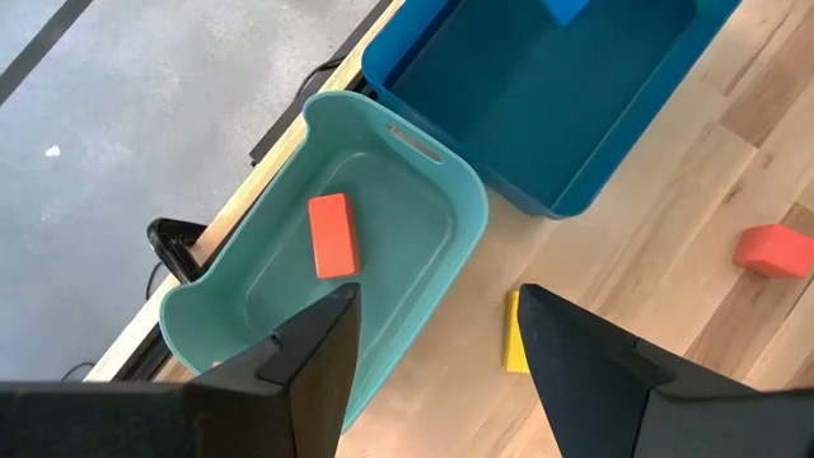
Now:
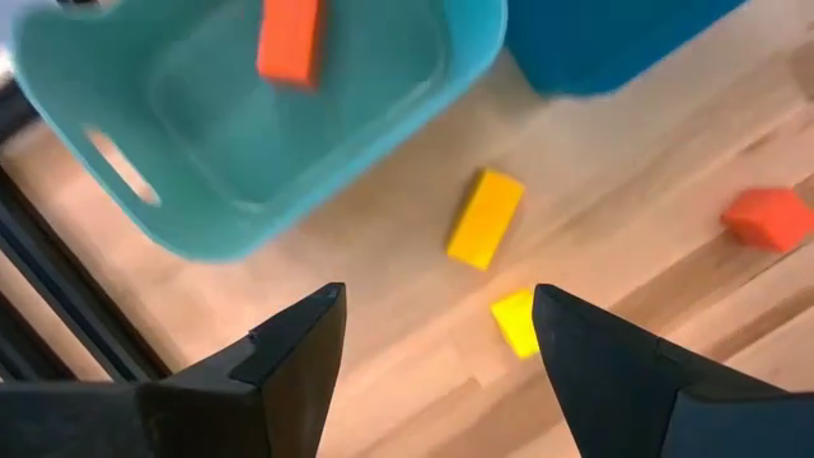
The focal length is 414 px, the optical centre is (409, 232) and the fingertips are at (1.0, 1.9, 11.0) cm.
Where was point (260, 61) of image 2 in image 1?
[318, 270]
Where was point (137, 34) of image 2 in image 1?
[229, 277]
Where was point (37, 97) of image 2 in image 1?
[173, 343]
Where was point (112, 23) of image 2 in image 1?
[214, 277]
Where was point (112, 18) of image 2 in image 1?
[213, 274]
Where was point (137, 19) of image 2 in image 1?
[229, 268]
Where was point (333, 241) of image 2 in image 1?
[410, 389]
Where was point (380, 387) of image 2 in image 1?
out of view
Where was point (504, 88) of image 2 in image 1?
[506, 221]
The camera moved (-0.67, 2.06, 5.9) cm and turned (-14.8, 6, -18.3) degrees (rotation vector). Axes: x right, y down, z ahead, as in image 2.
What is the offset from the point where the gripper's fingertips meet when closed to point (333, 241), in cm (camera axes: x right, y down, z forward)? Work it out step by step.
In image 1: (410, 389)
Lens distortion: small, but the shift is too small to rely on once the turn is undone
Depth ~ 27.4 cm
Right of the camera = (x - centre x) * depth / focal length = (333 - 409) * 27.4 / 414 = -5.0 cm
Down from the camera = (y - centre y) * depth / focal length = (241 - 232) * 27.4 / 414 = 0.6 cm
Offset = (right, down, depth) - fingertips = (-5.0, 0.6, 27.4) - (1.0, 1.9, 11.0) = (-6.0, -1.3, 16.4) cm
Would closing now pinch that exact spot? no
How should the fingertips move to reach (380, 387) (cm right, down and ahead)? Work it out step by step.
In image 1: out of view, so can't triangulate
Depth ~ 29.0 cm
Right of the camera = (x - centre x) * depth / focal length = (380 - 409) * 29.0 / 414 = -2.0 cm
Down from the camera = (y - centre y) * depth / focal length = (387 - 232) * 29.0 / 414 = 10.9 cm
Offset = (right, down, depth) - fingertips = (-2.0, 10.9, 29.0) - (1.0, 1.9, 11.0) = (-3.0, 9.0, 18.0) cm
Would closing now pinch that exact spot? no
